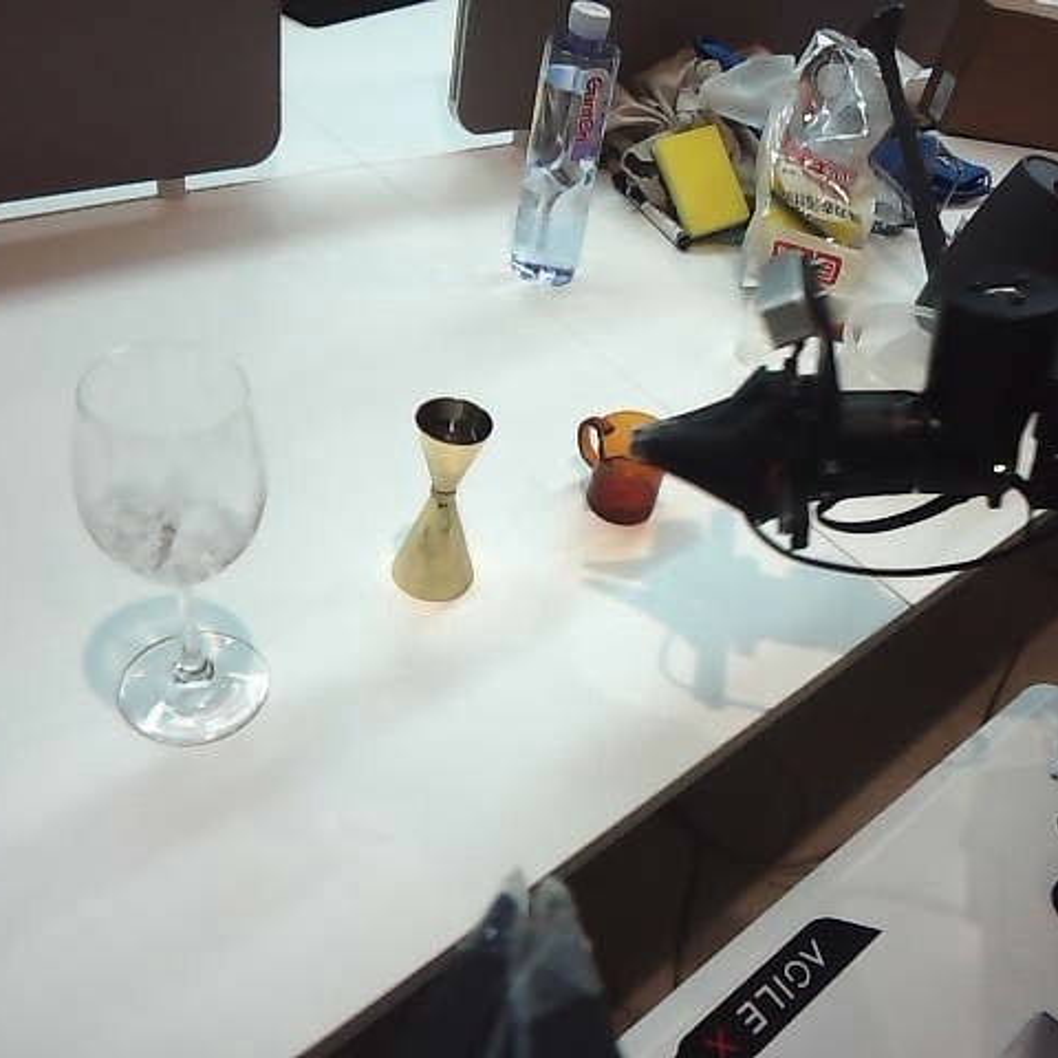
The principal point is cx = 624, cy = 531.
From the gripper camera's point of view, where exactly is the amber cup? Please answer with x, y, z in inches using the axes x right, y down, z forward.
[-0.1, -1.1, 27.3]
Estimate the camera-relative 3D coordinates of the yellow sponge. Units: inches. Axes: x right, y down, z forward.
[2.9, -14.7, 40.7]
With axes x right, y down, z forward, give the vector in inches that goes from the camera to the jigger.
[-4.7, 0.9, 24.3]
